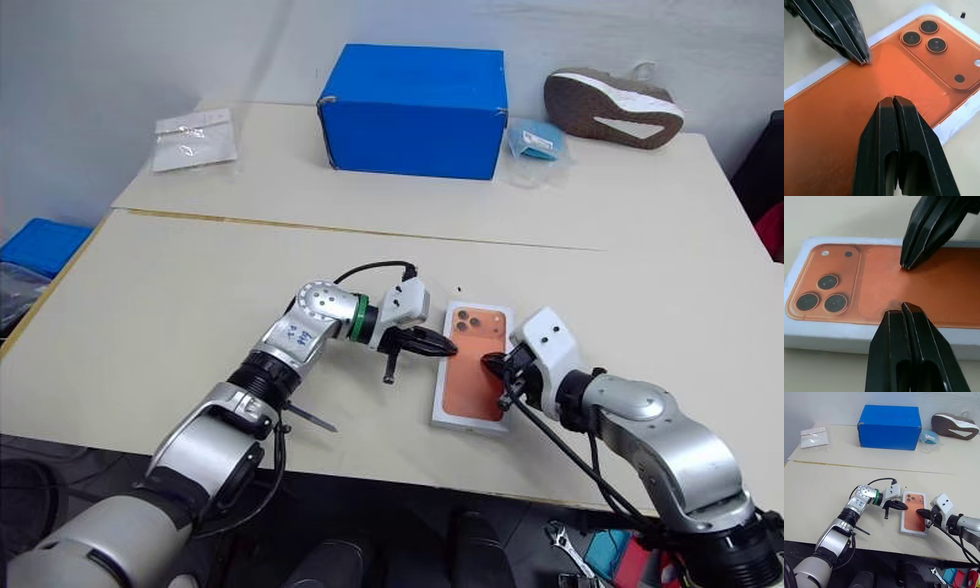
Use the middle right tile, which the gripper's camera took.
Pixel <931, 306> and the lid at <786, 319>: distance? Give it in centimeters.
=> 8.7 cm
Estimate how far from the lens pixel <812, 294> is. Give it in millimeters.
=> 110 mm
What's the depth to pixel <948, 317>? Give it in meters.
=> 0.097 m
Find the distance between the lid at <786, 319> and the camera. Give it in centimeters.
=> 9.9 cm
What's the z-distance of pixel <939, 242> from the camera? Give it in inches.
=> 4.6 in
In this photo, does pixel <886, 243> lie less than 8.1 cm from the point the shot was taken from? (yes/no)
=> no
